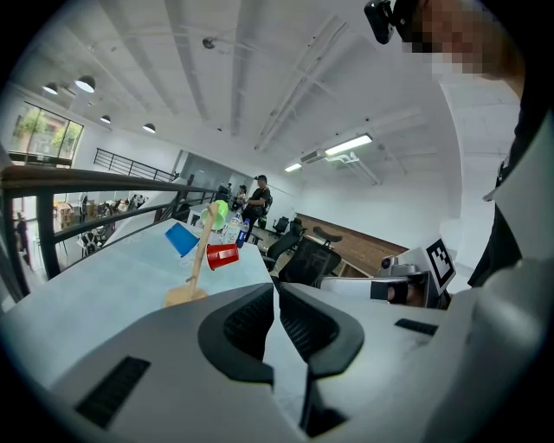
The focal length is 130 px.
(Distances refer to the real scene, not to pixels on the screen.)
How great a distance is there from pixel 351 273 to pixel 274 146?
17.050ft

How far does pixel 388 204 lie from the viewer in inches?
104.10

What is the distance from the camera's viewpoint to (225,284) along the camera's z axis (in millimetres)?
527

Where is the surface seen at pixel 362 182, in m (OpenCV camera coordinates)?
(2.632, -1.071, 3.498)

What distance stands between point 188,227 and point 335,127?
3.610 m

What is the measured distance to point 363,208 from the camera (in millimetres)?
3304

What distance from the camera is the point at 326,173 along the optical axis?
480.8cm

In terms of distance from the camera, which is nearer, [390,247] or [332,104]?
[332,104]

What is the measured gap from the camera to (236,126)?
4.436 metres

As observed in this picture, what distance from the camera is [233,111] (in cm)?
336.9

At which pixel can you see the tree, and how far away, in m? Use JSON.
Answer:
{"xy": [196, 261], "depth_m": 0.326}

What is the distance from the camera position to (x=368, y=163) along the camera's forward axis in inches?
119.56

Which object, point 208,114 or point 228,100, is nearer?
point 228,100

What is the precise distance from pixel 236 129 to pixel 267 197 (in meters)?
3.992

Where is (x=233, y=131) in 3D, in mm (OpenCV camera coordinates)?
(-1726, -3550, 4701)

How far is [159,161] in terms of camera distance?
4260mm

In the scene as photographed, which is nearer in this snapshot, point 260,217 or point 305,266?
point 305,266

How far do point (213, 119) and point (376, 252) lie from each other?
7.076 meters
